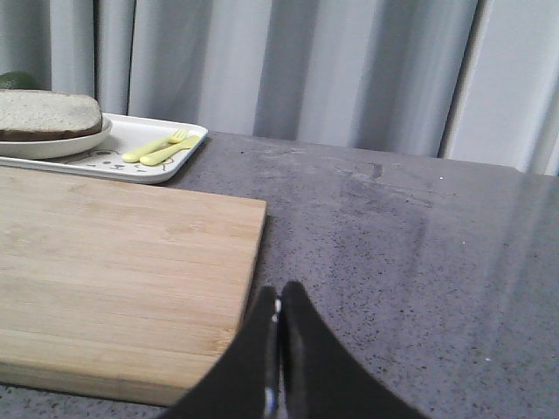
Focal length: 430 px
In this picture, how far from the camera is the spot at (375, 202)? -> roughly 49.8cm
Estimate depth: the spot at (363, 261). -> roughly 35.9cm
Please report the distance between the lens and the spot at (417, 278). -> roughly 34.4cm
Which is further into the scene, the spot at (211, 22) or the spot at (555, 376)? -> the spot at (211, 22)
Along the viewing direction, how far away is the spot at (213, 208)? -> roughly 38.6cm
Please report the distance between the lens and the spot at (26, 81). -> roughly 63.4cm
